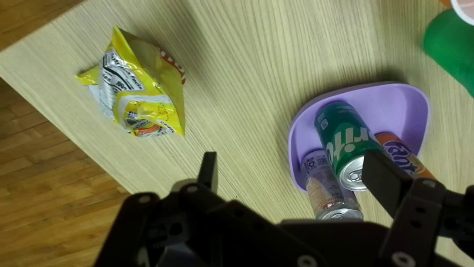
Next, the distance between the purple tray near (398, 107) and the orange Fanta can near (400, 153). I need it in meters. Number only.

0.062

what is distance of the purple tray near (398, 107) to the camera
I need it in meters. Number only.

0.359

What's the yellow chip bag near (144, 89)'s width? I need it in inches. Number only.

3.8

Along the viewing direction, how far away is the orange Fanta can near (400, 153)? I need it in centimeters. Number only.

34.9

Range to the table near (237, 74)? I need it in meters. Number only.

0.327

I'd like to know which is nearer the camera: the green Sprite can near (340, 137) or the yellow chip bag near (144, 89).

yellow chip bag

